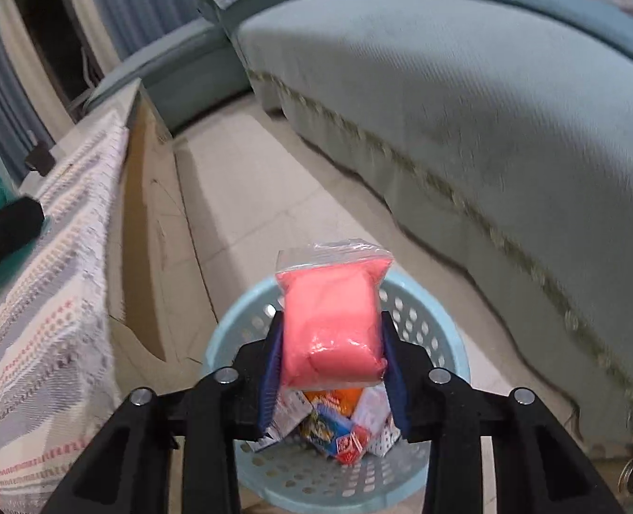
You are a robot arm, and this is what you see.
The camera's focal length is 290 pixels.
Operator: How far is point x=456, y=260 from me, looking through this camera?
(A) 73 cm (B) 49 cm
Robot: B
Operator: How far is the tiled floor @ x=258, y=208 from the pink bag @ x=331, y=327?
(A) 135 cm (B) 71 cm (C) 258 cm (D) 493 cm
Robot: B
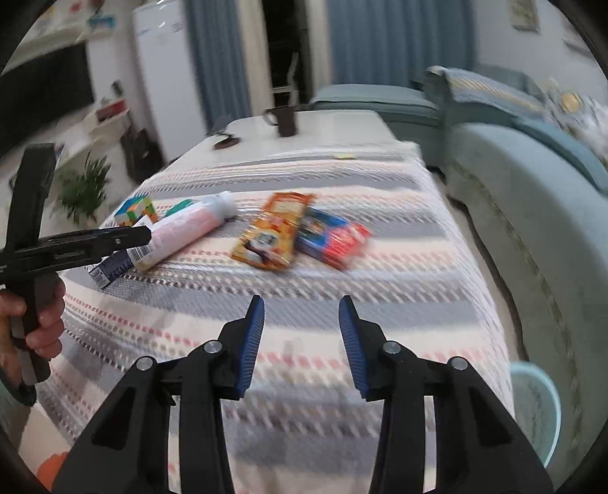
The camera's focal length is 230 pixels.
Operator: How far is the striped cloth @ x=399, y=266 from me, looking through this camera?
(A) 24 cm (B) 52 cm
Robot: A
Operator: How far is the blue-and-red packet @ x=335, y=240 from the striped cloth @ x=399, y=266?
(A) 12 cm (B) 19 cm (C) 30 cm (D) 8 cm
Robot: D
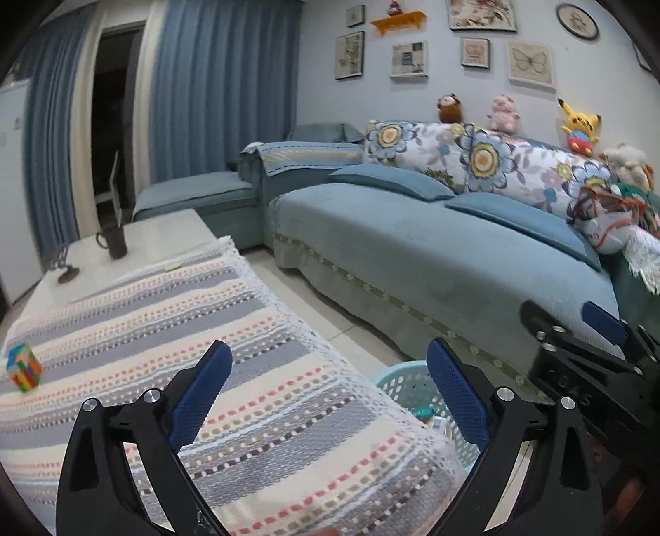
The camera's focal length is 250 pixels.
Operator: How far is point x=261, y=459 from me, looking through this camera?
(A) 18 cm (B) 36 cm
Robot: A
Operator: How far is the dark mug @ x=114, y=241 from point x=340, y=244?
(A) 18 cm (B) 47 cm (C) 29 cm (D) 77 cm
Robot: D
